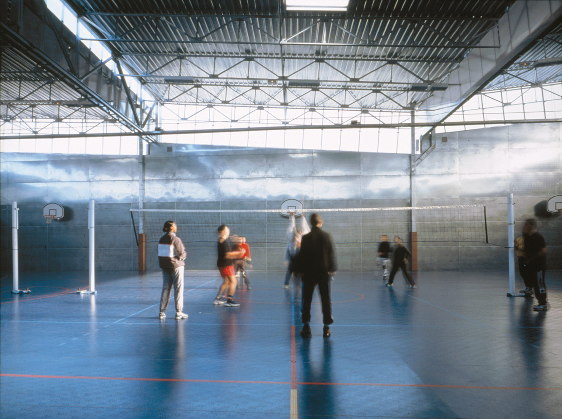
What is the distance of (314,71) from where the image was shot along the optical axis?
1588 cm

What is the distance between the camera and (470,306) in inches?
343

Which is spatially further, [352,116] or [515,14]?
[352,116]

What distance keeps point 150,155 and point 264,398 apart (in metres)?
17.9

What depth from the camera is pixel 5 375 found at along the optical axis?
4332 millimetres

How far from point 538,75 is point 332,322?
55.2 feet

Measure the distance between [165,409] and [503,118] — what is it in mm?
19842

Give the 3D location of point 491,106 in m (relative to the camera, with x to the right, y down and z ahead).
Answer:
(9.76, -4.76, 18.67)

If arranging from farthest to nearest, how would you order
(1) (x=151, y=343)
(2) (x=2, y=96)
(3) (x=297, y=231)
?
(2) (x=2, y=96) > (3) (x=297, y=231) > (1) (x=151, y=343)

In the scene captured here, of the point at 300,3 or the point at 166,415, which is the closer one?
the point at 166,415

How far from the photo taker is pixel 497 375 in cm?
429

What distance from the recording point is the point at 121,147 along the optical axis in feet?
65.9

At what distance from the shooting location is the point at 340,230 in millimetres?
18656

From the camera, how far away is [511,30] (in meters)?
10.4

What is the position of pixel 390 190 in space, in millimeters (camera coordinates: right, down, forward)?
(5133, -911, 18891)

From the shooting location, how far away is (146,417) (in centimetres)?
331

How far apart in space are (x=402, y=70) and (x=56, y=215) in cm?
1703

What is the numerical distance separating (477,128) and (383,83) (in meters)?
7.51

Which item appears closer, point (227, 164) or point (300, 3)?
point (300, 3)

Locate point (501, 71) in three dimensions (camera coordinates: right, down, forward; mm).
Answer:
(6186, -3853, 11305)

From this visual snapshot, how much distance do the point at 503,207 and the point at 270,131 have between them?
37.1 feet

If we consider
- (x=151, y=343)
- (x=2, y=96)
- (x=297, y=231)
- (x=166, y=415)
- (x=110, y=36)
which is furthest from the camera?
(x=2, y=96)

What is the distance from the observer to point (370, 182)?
62.2ft
